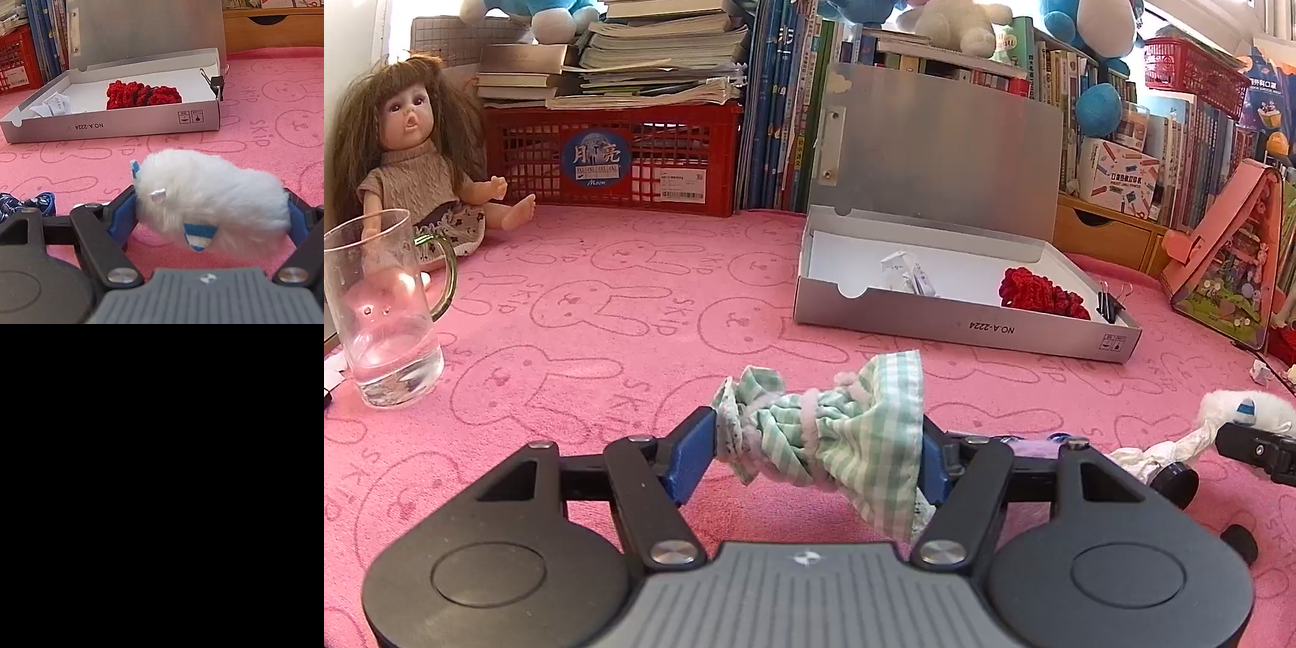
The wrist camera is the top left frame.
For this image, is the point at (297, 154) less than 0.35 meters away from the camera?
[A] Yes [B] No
[A] Yes
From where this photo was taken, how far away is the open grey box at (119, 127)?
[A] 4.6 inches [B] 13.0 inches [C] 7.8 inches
[B] 13.0 inches
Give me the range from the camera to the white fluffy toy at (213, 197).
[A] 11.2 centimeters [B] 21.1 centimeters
[A] 11.2 centimeters
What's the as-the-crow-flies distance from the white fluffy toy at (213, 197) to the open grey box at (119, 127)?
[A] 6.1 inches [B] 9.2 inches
[B] 9.2 inches
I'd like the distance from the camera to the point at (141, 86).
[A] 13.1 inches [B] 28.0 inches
[A] 13.1 inches
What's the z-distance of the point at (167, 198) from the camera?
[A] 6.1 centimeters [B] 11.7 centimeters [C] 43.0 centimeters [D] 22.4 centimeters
[B] 11.7 centimeters
